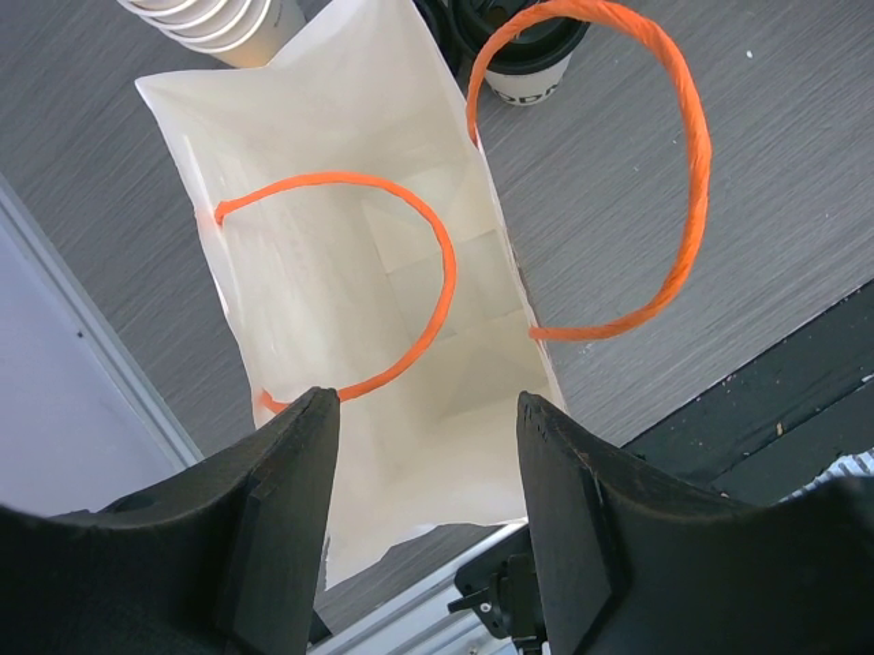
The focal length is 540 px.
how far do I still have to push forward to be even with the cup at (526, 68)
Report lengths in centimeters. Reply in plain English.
The axial distance from the jaws to the cup at (526, 68) is 25.4 cm.
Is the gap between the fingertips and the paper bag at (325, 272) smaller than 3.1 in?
No
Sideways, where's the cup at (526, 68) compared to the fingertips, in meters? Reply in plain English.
Relative to the jaws, the side-to-side position of the cup at (526, 68) is 0.060 m right.
